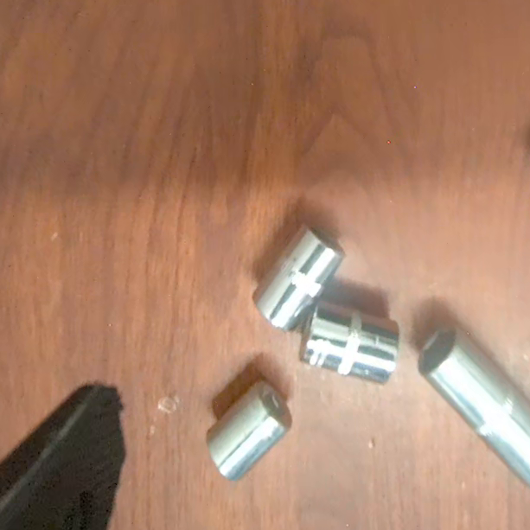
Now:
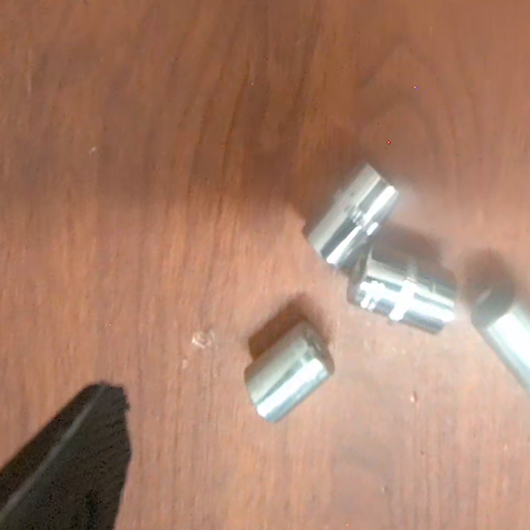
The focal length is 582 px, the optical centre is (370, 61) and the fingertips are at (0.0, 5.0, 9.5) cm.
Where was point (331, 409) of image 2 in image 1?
[293, 461]
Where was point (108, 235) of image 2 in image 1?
[73, 314]
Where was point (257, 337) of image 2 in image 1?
[219, 399]
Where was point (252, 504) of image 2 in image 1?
out of view
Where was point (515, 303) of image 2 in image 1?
[457, 347]
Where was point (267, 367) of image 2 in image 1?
[229, 426]
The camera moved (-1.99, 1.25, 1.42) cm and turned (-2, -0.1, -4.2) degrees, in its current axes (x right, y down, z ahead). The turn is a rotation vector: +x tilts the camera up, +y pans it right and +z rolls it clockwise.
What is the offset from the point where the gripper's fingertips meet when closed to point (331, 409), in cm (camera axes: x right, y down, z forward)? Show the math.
Match in image 1: (293, 461)
Lens distortion: small
Corrected for the turn = (293, 461) rotated by (2, 0.1, 4.2) degrees = (268, 425)
Shift in x = 268 - 331 = -63 px
Pixels from centre = 268 - 370 = -102 px
Depth = (focal length · move right - pixels from centre · move ahead) / shift = (582 · (-1.99) - (-102) · 1.42) / (-63) = (-1158.18 - (-144.84)) / (-63) = -1013.34 / (-63) = 16.1 cm
Right of the camera ≈ -1.1 cm
Down from the camera ≈ 9.0 cm
Offset = (right, down, depth) - fingertips = (-1.1, 9.0, 16.1) - (0.0, 5.0, 9.5) = (-1.1, 4.0, 6.6) cm
If I closed now, would that point be between the fingertips? no
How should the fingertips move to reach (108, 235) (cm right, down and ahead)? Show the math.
Match in image 1: (73, 314)
Lens distortion: small
Corrected for the turn = (73, 314) rotated by (2, 0.1, 4.2) degrees = (62, 268)
Shift in x = 62 - 108 = -46 px
Pixels from centre = 62 - 370 = -308 px
Depth = (focal length · move right - pixels from centre · move ahead) / shift = (582 · (-1.99) - (-308) · 1.42) / (-46) = (-1158.18 - (-437.36)) / (-46) = -720.82 / (-46) = 15.7 cm
Right of the camera ≈ -7.1 cm
Down from the camera ≈ 4.4 cm
Offset = (right, down, depth) - fingertips = (-7.1, 4.4, 15.7) - (0.0, 5.0, 9.5) = (-7.1, -0.6, 6.2) cm
If I closed now, would that point be between the fingertips? no
